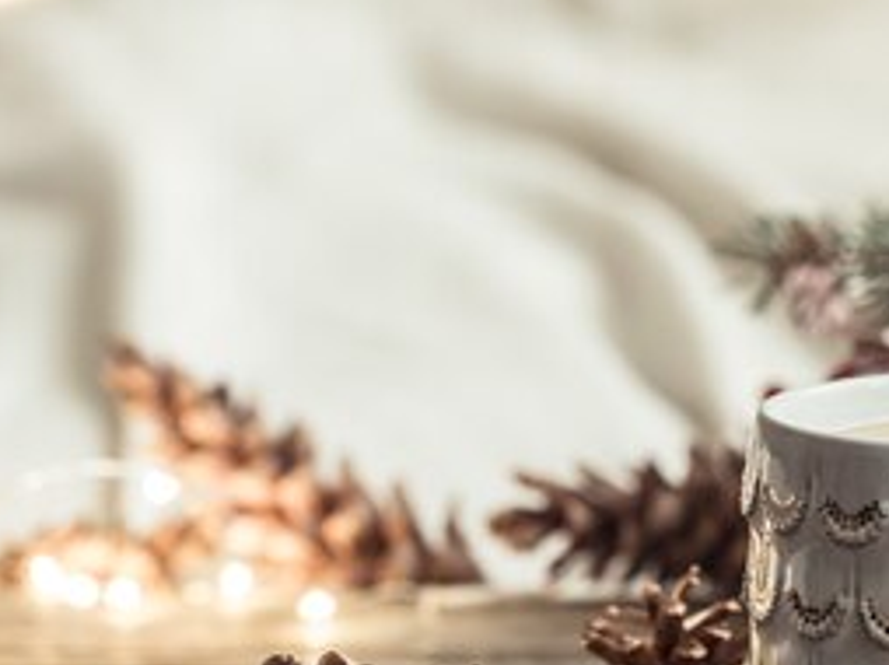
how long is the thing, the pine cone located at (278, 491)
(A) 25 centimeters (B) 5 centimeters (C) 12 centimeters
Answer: C
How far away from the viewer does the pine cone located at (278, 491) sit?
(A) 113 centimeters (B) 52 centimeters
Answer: A
